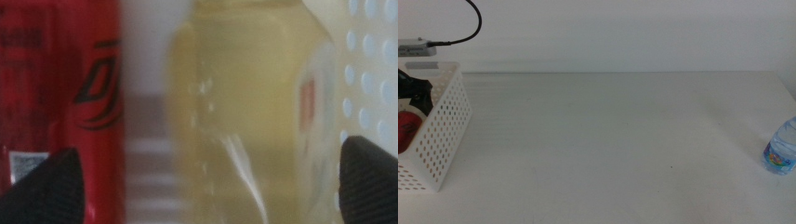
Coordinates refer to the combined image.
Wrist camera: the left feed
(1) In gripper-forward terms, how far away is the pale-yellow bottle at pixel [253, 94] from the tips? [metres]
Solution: 0.09 metres.
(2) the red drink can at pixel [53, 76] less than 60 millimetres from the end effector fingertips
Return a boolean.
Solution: False
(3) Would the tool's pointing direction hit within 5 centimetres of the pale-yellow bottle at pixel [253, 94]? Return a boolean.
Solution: True
